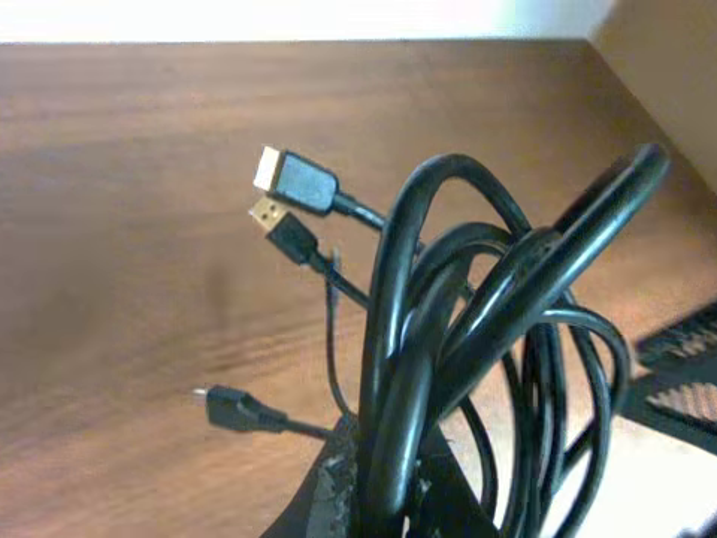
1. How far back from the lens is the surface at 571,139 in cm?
73.7
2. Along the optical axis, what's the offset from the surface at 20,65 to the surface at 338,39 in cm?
17.2
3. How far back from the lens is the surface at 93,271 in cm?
43.4
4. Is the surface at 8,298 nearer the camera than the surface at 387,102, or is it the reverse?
surface at 8,298
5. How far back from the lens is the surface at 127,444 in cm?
37.5
